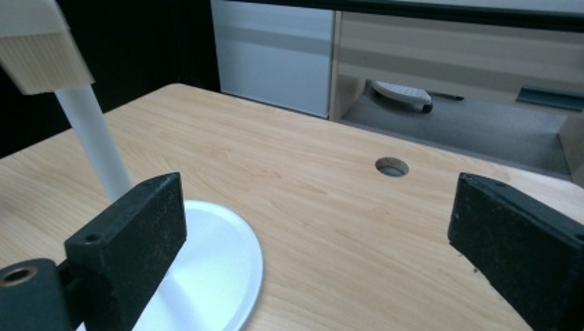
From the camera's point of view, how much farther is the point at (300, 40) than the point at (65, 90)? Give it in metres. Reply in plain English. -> It's 1.31 m deeper.
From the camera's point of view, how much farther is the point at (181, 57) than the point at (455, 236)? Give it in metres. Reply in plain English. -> It's 1.48 m deeper.
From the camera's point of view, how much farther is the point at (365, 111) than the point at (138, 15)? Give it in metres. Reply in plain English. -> It's 0.32 m deeper.
